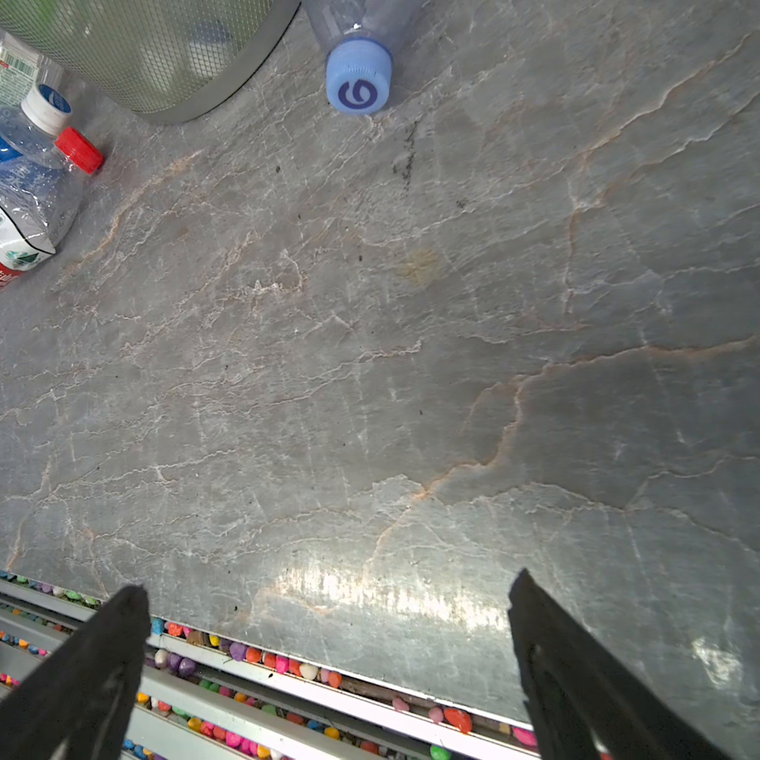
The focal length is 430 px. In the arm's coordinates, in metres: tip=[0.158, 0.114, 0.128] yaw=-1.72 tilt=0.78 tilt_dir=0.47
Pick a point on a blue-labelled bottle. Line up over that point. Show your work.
Blue-labelled bottle: pixel (358, 83)
Spot straight below the gripper: (452, 515)
Offset right in the picture: about -0.027 m
Offset up in the picture: about 0.190 m
Picture right, in the arm's axes = (cos(yaw), sin(yaw)) = (cos(-1.72), sin(-1.72)) = (-0.149, -0.989)
Picture up, in the arm's axes = (-sin(yaw), cos(yaw)) = (0.989, -0.149)
Move = offset right * picture right + offset up * picture up = -0.027 * (-0.149, -0.989) + 0.190 * (0.989, -0.149) = (0.192, -0.002) m
New position = tip + move = (0.158, 0.114) + (0.192, -0.002) = (0.350, 0.112) m
Length of the move = sqrt(0.192^2 + (-0.002)^2) = 0.192 m
Lined up already (within 0.02 m)? 0.192 >= 0.02, so no
